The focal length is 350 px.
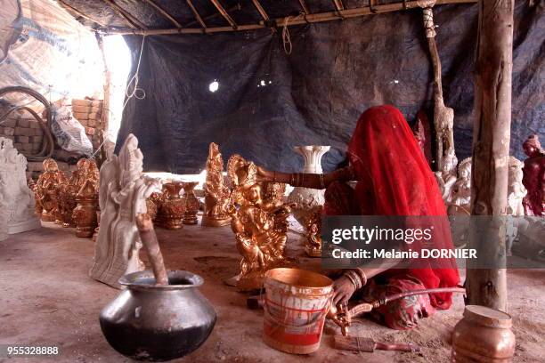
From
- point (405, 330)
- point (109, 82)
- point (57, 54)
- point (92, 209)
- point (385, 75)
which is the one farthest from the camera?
point (109, 82)

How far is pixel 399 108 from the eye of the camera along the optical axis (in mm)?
5520

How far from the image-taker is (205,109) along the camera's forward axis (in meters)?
6.33

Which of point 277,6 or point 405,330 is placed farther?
point 277,6

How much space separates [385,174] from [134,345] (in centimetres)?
189

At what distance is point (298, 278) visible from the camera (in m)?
2.24

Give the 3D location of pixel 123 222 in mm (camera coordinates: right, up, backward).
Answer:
(-1234, -343, -2908)

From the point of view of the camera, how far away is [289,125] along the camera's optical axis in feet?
19.4

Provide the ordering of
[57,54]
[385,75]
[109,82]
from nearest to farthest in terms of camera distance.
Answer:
[385,75] → [57,54] → [109,82]

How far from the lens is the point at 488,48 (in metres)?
2.24

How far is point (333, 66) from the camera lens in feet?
18.6

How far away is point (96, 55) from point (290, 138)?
4629 mm

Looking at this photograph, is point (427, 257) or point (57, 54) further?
point (57, 54)

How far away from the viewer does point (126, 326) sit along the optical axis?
1.56 meters

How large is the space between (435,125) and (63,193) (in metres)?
5.47

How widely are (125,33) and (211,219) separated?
3950 millimetres

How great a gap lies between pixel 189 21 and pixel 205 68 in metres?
0.85

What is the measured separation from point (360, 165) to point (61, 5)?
6.42 metres

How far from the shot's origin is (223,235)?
16.5ft

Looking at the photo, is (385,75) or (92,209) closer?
(92,209)

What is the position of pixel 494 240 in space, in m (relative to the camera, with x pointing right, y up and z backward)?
(1.44, -0.38, -2.28)

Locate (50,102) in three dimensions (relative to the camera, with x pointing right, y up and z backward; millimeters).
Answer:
(-4737, 1680, -7496)

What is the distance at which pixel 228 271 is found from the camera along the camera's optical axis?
133 inches
